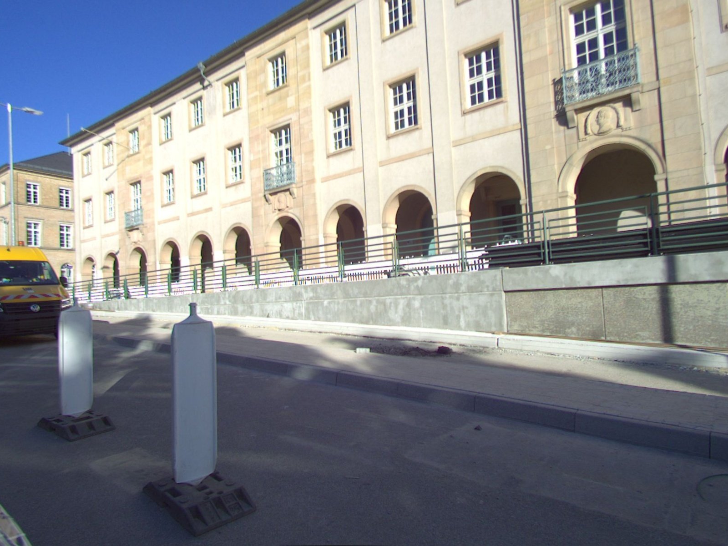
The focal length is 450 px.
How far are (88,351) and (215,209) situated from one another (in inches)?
669

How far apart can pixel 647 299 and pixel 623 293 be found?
41cm

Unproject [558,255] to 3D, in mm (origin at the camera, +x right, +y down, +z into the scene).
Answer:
(4243, -384, 10162)

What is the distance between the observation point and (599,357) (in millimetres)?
8937

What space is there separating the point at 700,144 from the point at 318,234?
13992 millimetres

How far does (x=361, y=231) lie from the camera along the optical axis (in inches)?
910

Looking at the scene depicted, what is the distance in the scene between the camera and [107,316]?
21559mm

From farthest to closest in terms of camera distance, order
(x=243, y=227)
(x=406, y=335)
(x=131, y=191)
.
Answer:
1. (x=131, y=191)
2. (x=243, y=227)
3. (x=406, y=335)

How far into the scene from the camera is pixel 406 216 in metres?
21.5

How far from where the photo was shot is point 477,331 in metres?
11.0

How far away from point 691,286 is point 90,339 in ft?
42.8

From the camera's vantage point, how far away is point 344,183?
20.2m

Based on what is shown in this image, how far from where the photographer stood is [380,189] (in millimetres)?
19004

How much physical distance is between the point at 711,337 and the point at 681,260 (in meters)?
1.41

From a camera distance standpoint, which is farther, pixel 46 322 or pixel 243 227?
pixel 243 227

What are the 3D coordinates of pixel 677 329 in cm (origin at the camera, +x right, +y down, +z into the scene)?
(584, 102, 881)

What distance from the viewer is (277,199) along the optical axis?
22435mm

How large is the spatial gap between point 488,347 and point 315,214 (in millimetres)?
12614

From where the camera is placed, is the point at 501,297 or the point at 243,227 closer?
the point at 501,297

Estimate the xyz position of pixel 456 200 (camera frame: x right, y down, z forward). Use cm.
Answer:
(339, -260, 1698)

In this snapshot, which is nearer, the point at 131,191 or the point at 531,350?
the point at 531,350

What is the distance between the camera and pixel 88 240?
34.1m

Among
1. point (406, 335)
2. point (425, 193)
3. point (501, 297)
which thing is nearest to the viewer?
point (501, 297)
